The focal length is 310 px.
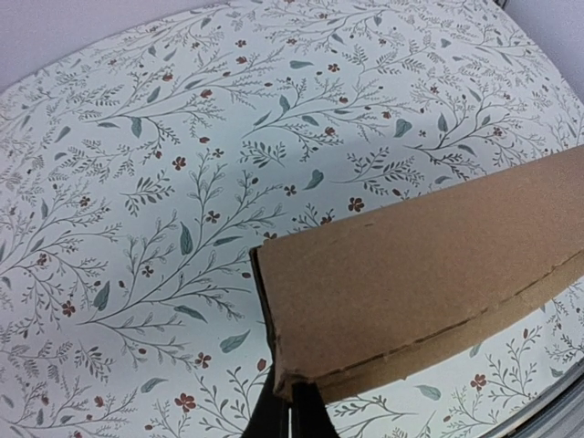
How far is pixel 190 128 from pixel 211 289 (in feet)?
0.63

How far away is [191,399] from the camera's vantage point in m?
0.24

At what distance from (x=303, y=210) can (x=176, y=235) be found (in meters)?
0.13

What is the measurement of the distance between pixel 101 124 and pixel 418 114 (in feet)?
1.37

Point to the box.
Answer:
[429,274]

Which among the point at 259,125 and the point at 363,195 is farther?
the point at 259,125

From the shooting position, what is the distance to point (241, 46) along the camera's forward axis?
40.4cm

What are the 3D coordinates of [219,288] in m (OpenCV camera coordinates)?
(-0.065, 0.070, 0.282)

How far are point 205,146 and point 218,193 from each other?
2.51 inches

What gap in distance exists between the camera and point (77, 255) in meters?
0.29

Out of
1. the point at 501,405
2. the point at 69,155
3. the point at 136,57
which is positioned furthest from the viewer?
the point at 136,57

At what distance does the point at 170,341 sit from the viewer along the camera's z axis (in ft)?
0.86

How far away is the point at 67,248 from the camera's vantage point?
29.5 centimetres

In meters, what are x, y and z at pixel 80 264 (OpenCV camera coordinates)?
(-0.230, 0.055, 0.289)

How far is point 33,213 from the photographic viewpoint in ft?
1.02

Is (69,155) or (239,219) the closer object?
(239,219)

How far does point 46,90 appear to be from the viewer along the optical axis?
15.51 inches

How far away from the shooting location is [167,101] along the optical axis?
0.37 m
